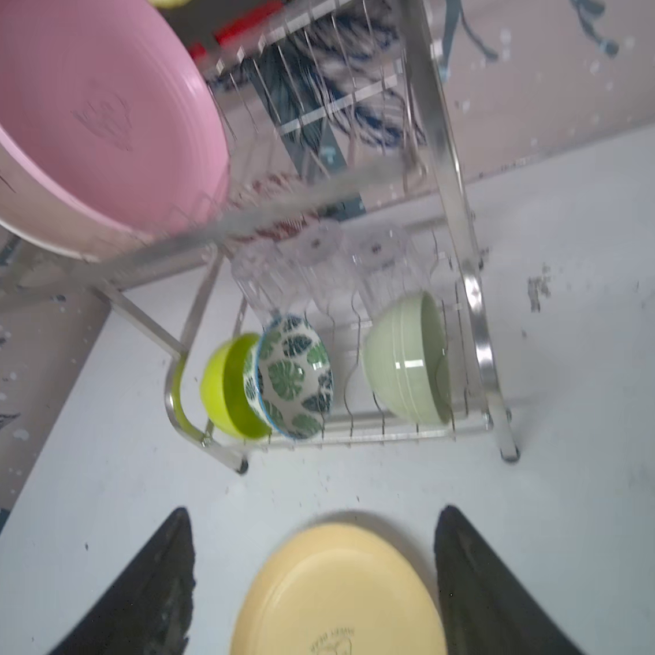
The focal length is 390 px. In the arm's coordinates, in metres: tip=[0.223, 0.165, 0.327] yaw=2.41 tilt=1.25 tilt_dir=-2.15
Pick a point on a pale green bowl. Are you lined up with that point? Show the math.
Pale green bowl: pixel (404, 343)
Where the gripper would land, going straight down: (482, 637)
Gap right in the picture ≈ 0.006 m (measured in the arm's xy plane; from this camera angle, the point appears left of the landing spot)
Gap up in the picture ≈ 0.165 m
Picture right, in the arm's axes = (cos(yaw), sin(yaw)) = (cos(2.41), sin(2.41)) = (-0.744, 0.668)
Picture up, in the arm's axes = (-sin(yaw), cos(yaw)) = (-0.668, -0.744)
Move = gap right · picture right + gap up · picture up = 0.006 · (-0.744, 0.668) + 0.165 · (-0.668, -0.744) = (-0.115, -0.119) m
Goal = tip + move = (0.223, 0.165) + (-0.115, -0.119) = (0.108, 0.046) m
Distance to move = √((-0.115)² + (-0.119)²) = 0.165 m
Lined up (within 0.02 m)? 0.165 ≥ 0.02, so no
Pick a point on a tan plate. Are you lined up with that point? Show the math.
Tan plate: pixel (338, 598)
Where the gripper would land, going straight down: (482, 637)
Gap right in the picture ≈ -0.119 m
Gap up in the picture ≈ 0.030 m
Picture right, in the arm's axes = (cos(yaw), sin(yaw)) = (cos(2.41), sin(2.41)) = (-0.744, 0.668)
Picture up, in the arm's axes = (-sin(yaw), cos(yaw)) = (-0.668, -0.744)
Move = gap right · picture right + gap up · picture up = -0.119 · (-0.744, 0.668) + 0.030 · (-0.668, -0.744) = (0.068, -0.102) m
Goal = tip + move = (0.223, 0.165) + (0.068, -0.102) = (0.291, 0.063) m
Distance to move = √(0.068² + (-0.102)²) = 0.123 m
Lined up (within 0.02 m)? 0.123 ≥ 0.02, so no
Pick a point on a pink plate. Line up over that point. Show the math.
Pink plate: pixel (84, 88)
Where the gripper would land, going straight down: (482, 637)
Gap right in the picture ≈ -0.142 m
Gap up in the picture ≈ 0.262 m
Picture right, in the arm's axes = (cos(yaw), sin(yaw)) = (cos(2.41), sin(2.41)) = (-0.744, 0.668)
Picture up, in the arm's axes = (-sin(yaw), cos(yaw)) = (-0.668, -0.744)
Move = gap right · picture right + gap up · picture up = -0.142 · (-0.744, 0.668) + 0.262 · (-0.668, -0.744) = (-0.069, -0.290) m
Goal = tip + move = (0.223, 0.165) + (-0.069, -0.290) = (0.154, -0.125) m
Distance to move = √((-0.069)² + (-0.290)²) = 0.298 m
Already lined up (within 0.02 m)? 0.298 ≥ 0.02, so no
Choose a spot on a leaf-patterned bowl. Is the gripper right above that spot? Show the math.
Leaf-patterned bowl: pixel (289, 372)
Where the gripper would land, going straight down: (482, 637)
Gap right in the picture ≈ -0.146 m
Gap up in the picture ≈ 0.233 m
Picture right, in the arm's axes = (cos(yaw), sin(yaw)) = (cos(2.41), sin(2.41)) = (-0.744, 0.668)
Picture up, in the arm's axes = (-sin(yaw), cos(yaw)) = (-0.668, -0.744)
Move = gap right · picture right + gap up · picture up = -0.146 · (-0.744, 0.668) + 0.233 · (-0.668, -0.744) = (-0.047, -0.271) m
Goal = tip + move = (0.223, 0.165) + (-0.047, -0.271) = (0.176, -0.106) m
Distance to move = √((-0.047)² + (-0.271)²) = 0.275 m
Lined up (within 0.02 m)? 0.275 ≥ 0.02, so no
